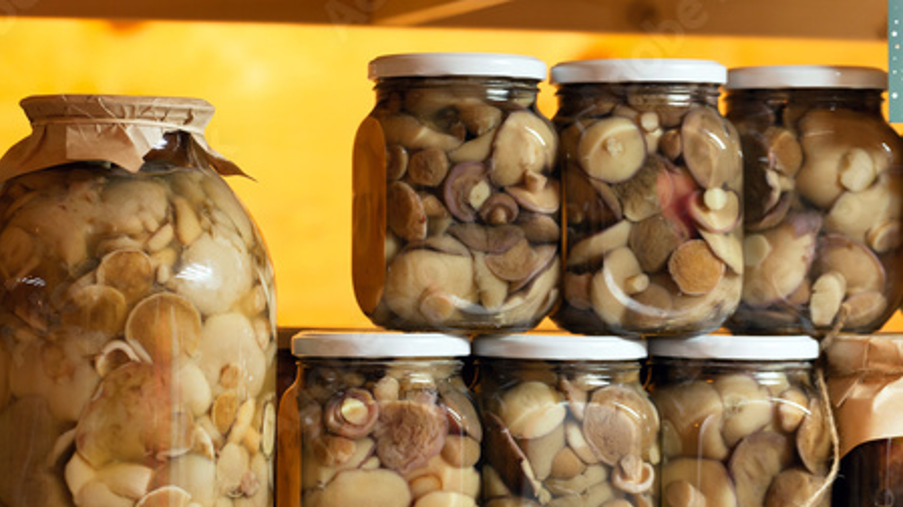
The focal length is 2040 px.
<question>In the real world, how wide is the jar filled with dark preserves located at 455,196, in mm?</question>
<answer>100 mm.</answer>
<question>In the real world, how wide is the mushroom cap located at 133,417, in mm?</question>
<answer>48 mm.</answer>
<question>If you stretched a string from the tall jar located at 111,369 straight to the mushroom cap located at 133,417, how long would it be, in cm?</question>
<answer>2.4 cm.</answer>
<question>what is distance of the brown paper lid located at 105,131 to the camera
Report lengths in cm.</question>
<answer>93.8 cm.</answer>
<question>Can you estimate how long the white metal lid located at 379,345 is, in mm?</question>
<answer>84 mm.</answer>
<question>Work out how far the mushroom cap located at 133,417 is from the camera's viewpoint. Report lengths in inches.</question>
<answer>36.1 in.</answer>
